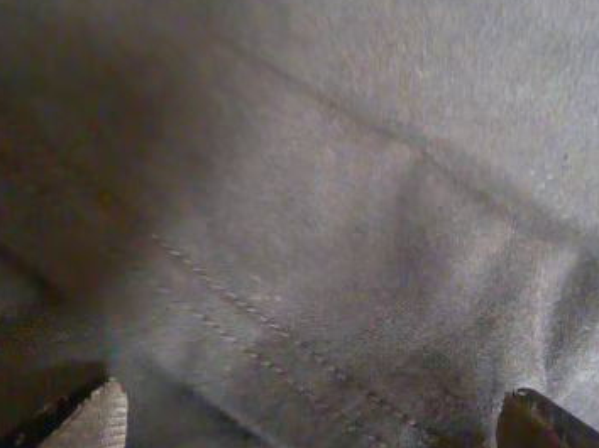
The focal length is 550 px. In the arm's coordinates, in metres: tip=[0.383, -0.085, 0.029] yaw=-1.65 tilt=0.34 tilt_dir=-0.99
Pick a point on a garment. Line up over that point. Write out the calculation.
Garment: at (342, 169)
Spot straight below the gripper: (284, 348)
Offset right in the image ≈ 0.015 m
Offset up in the image ≈ 0.036 m
Image right, in the arm's axes = (cos(yaw), sin(yaw)) = (cos(-1.65), sin(-1.65)) = (-0.079, -0.997)
Image up, in the arm's axes = (-sin(yaw), cos(yaw)) = (0.997, -0.079)
Move = offset right × image right + offset up × image up = 0.015 × (-0.079, -0.997) + 0.036 × (0.997, -0.079) = (0.035, -0.018) m
Goal = tip + move = (0.383, -0.085) + (0.035, -0.018) = (0.418, -0.103) m
Distance to move = √(0.035² + (-0.018)²) = 0.039 m
Lined up before moving (within 0.02 m)? 0.039 ≥ 0.02, so no
